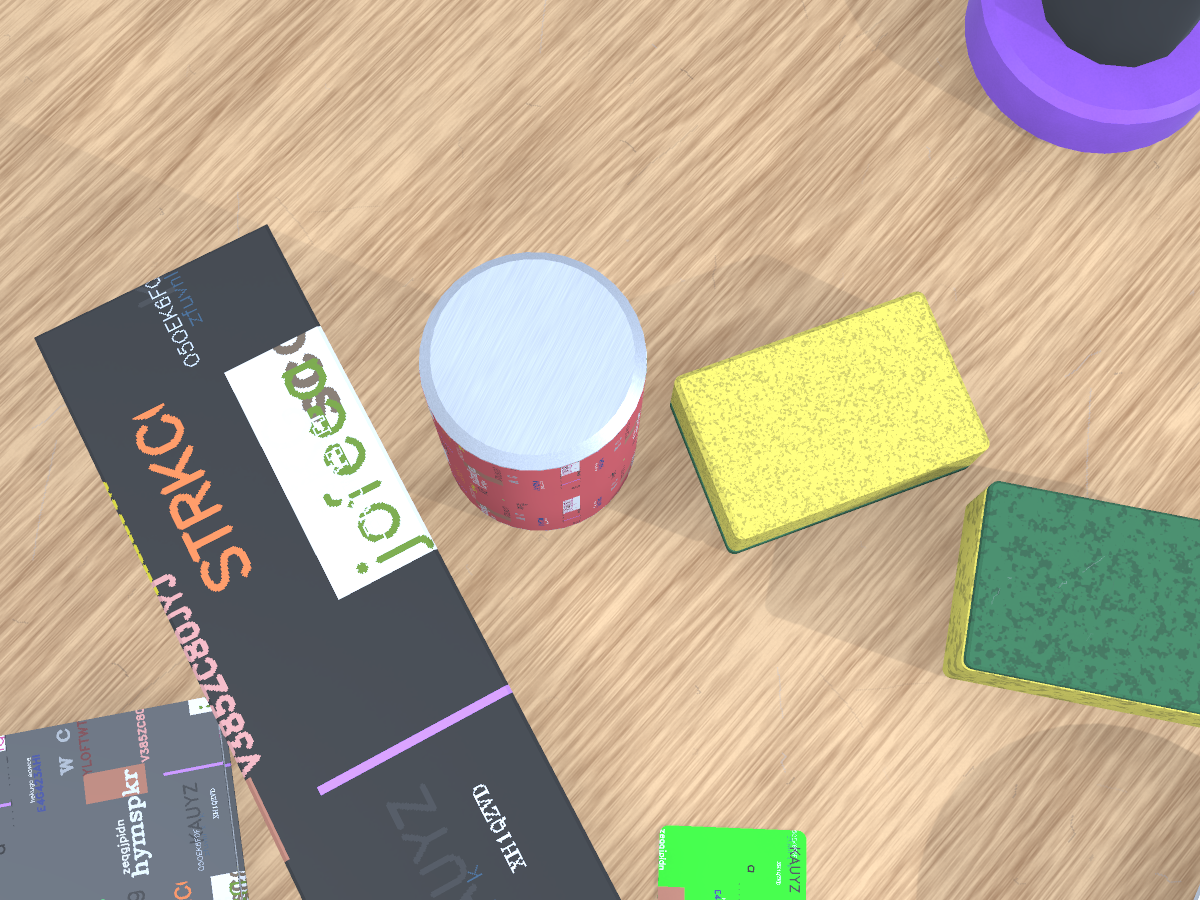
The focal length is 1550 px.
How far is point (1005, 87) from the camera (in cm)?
62.4
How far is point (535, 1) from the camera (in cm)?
65.2
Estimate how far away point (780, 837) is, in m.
0.57
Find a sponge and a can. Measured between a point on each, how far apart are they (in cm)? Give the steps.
Sponge: pixel (826, 421), depth ≈ 57.5 cm
Can: pixel (535, 387), depth ≈ 49.7 cm
Offset across the image ≈ 10.5 cm
Depth offset = 57.5 − 49.7 = 7.8 cm
Straight-line distance = √(offset across the image² + depth offset²) = √(10.5² + 7.8²) = 13.1 cm
